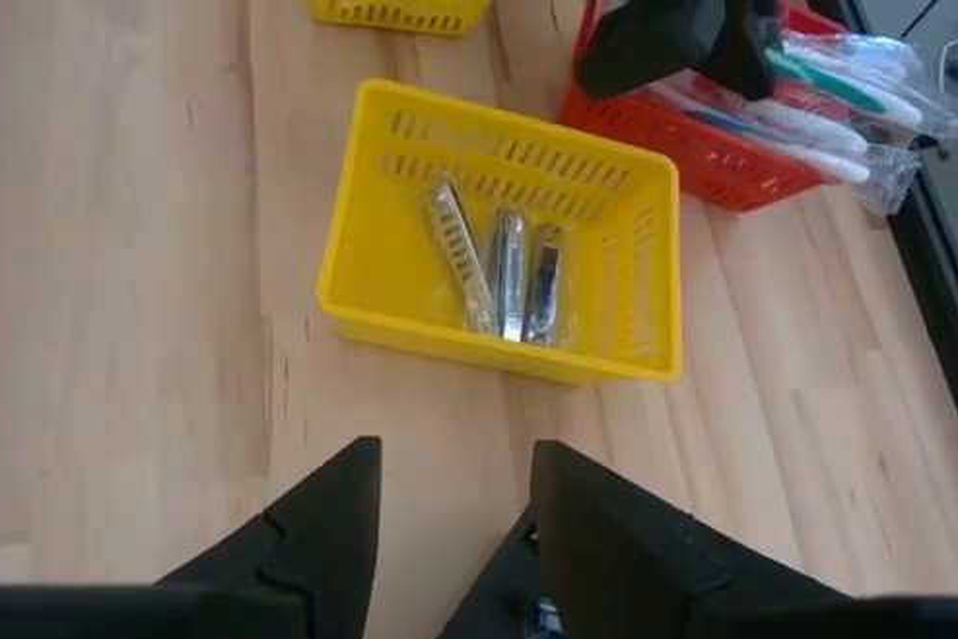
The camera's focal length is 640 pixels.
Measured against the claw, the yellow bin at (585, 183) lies right.
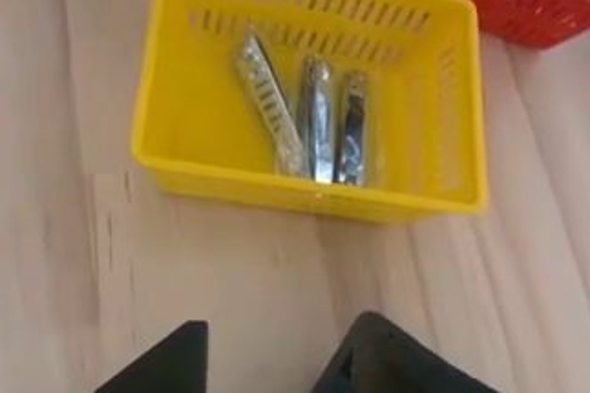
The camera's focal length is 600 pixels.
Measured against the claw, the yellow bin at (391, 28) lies right.
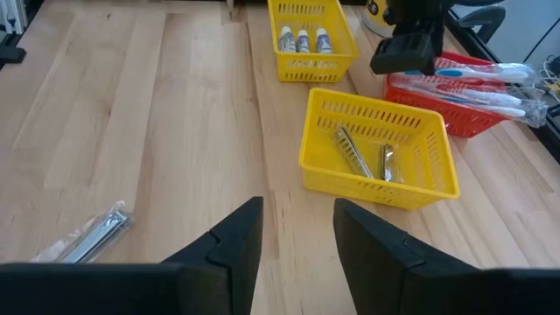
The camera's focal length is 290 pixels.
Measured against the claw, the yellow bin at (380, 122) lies right.
